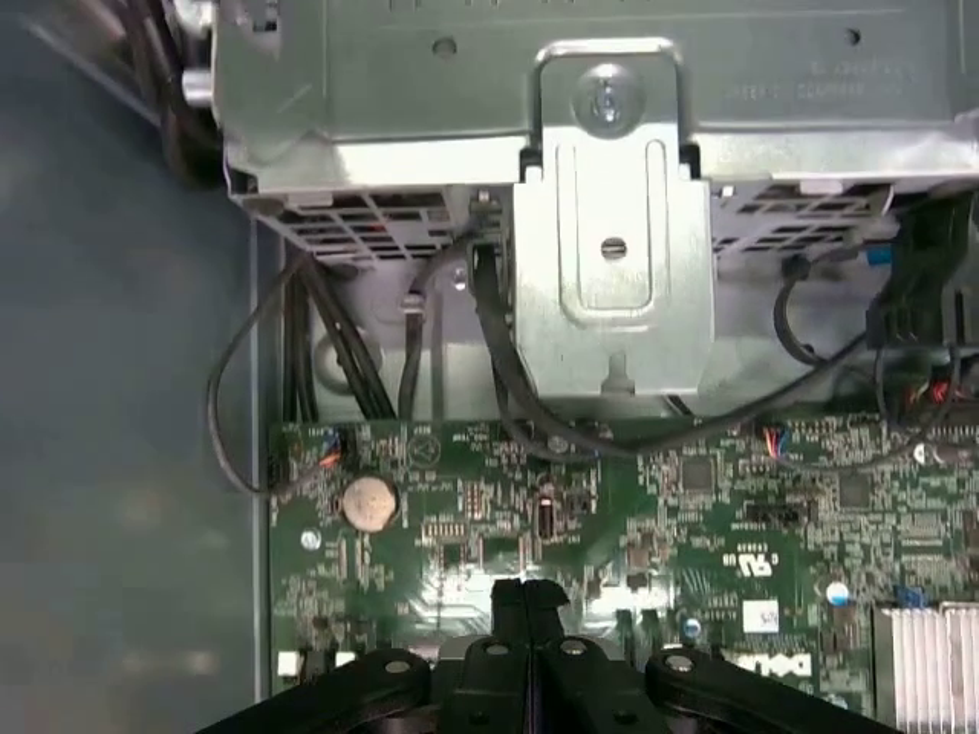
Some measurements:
The metal drive bracket at (614, 260) has a width of 48 millimetres.
At its longest, the metal drive bracket at (614, 260) measures roughly 88 millimetres.
